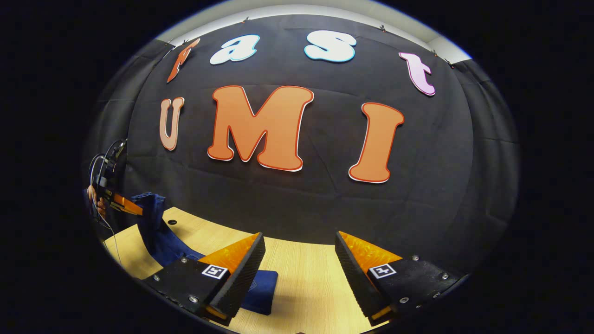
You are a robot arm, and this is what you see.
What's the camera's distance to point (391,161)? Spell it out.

Four hundred sixty-seven millimetres

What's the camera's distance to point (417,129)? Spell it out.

Four hundred twelve millimetres

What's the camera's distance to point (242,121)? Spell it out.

Four hundred seventy-nine millimetres

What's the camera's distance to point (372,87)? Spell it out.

Three hundred ninety-one millimetres

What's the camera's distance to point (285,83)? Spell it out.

Four hundred twenty-two millimetres

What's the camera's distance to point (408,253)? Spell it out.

Six hundred twenty millimetres

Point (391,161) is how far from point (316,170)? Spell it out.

Two hundred eighty-four millimetres

